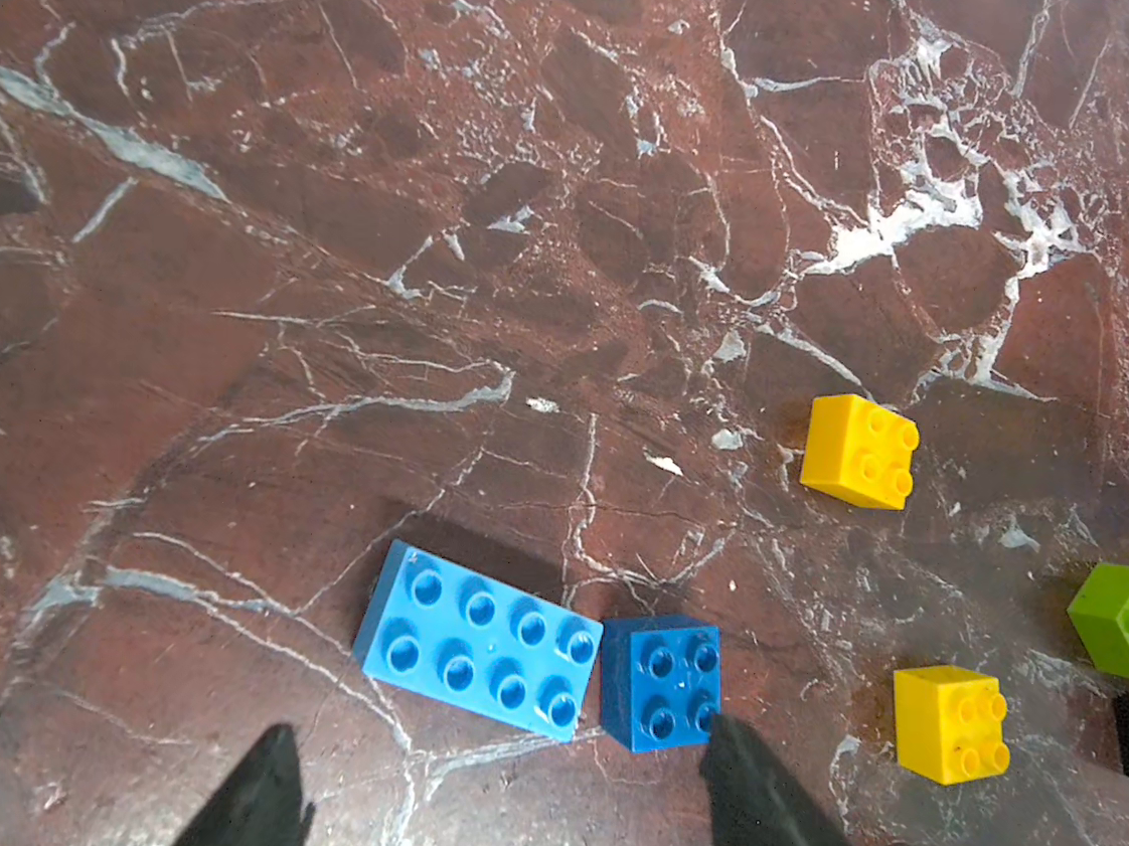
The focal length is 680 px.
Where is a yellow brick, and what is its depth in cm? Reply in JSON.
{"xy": [952, 710], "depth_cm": 24.2}
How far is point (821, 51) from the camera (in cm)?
28.2
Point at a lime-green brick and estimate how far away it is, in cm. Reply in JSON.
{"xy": [1120, 610], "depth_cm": 28.5}
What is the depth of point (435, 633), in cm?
17.8
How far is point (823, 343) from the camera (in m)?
0.265
